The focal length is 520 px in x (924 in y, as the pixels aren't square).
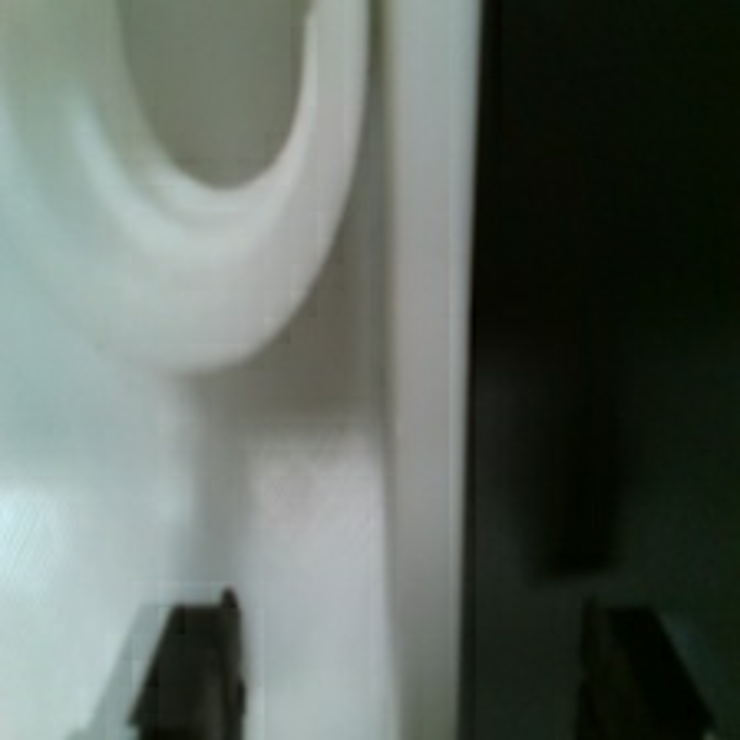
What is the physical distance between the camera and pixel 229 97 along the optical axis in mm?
73

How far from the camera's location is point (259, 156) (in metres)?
0.07

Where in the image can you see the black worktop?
(612, 298)

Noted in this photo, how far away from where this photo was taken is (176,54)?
7.1 cm

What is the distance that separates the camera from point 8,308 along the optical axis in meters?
0.08

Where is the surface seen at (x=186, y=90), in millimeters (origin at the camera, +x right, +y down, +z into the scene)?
(-26, -21, 72)

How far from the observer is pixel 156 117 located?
0.240 feet

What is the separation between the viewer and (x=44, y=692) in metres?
0.09

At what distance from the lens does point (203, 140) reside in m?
0.07

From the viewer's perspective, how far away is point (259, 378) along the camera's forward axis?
0.08m

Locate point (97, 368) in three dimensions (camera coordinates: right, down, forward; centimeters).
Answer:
(-4.3, 0.0, 8.0)
